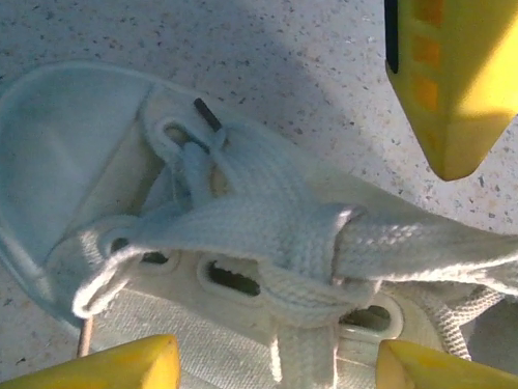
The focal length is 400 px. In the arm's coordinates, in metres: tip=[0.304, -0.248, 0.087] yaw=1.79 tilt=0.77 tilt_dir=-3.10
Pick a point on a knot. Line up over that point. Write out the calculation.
Knot: pixel (304, 250)
Where the gripper would land: (277, 361)
Gap right in the image ≈ 0.003 m
Gap up in the image ≈ 0.023 m
Image right, in the arm's axes = (cos(yaw), sin(yaw)) = (cos(1.79), sin(1.79)) = (-0.217, 0.976)
Image up, in the arm's axes = (-sin(yaw), cos(yaw)) = (-0.976, -0.217)
Move = gap right × image right + gap up × image up = 0.003 × (-0.217, 0.976) + 0.023 × (-0.976, -0.217) = (-0.023, -0.002) m
New position = tip + move = (0.304, -0.248) + (-0.023, -0.002) = (0.281, -0.250) m
Length of the move = √((-0.023)² + (-0.002)²) = 0.023 m
Lined up before moving (within 0.02 m)? 0.023 ≥ 0.02, so no
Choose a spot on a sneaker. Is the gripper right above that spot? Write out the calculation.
Sneaker: pixel (56, 172)
Where the gripper would land: (277, 361)
Gap right in the image ≈ -0.063 m
Gap up in the image ≈ 0.051 m
Image right, in the arm's axes = (cos(yaw), sin(yaw)) = (cos(1.79), sin(1.79)) = (-0.217, 0.976)
Image up, in the arm's axes = (-sin(yaw), cos(yaw)) = (-0.976, -0.217)
Move = gap right × image right + gap up × image up = -0.063 × (-0.217, 0.976) + 0.051 × (-0.976, -0.217) = (-0.036, -0.073) m
New position = tip + move = (0.304, -0.248) + (-0.036, -0.073) = (0.268, -0.321) m
Length of the move = √((-0.036)² + (-0.073)²) = 0.081 m
Lined up (within 0.02 m)? 0.081 ≥ 0.02, so no
